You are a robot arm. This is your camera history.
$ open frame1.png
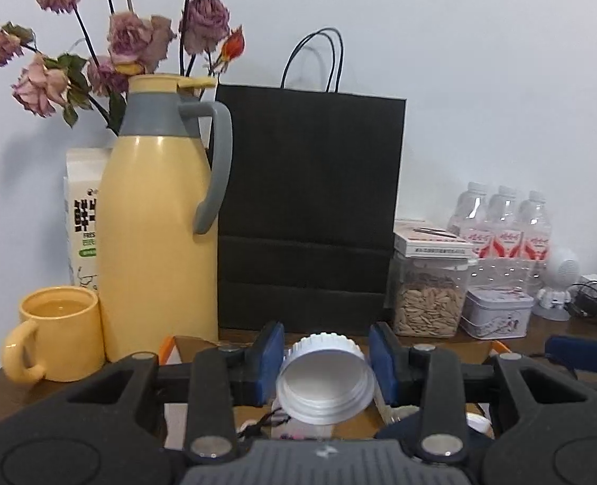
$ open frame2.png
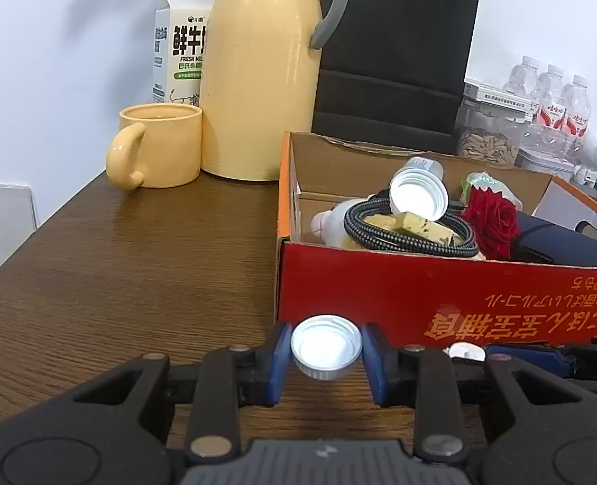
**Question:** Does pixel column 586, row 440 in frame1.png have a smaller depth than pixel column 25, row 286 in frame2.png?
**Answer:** yes

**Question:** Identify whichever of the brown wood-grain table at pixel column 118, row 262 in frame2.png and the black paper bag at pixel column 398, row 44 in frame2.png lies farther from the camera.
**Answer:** black paper bag

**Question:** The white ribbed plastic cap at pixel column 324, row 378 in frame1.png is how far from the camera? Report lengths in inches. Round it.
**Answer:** 6

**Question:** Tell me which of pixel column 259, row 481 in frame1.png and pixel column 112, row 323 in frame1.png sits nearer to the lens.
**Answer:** pixel column 259, row 481 in frame1.png

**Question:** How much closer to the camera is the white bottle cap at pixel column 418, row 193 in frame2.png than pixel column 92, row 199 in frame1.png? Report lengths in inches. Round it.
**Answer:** 7

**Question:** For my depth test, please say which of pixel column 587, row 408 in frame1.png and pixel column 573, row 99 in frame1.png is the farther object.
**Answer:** pixel column 573, row 99 in frame1.png

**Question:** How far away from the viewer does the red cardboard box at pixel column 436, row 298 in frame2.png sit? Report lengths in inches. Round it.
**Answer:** 8

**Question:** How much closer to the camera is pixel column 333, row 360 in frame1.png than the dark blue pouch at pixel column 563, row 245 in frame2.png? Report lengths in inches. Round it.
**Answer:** 4

